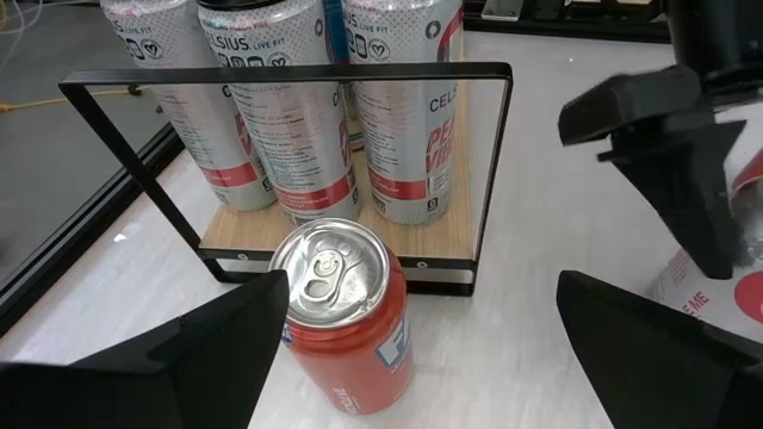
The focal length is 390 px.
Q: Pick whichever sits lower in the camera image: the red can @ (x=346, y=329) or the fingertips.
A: The red can @ (x=346, y=329)
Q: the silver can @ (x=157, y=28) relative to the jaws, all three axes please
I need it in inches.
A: 5 in left, 3 in up, 4 in forward
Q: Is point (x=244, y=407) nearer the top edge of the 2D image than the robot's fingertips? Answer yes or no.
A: No
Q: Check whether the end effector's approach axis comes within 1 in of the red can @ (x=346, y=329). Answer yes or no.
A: No
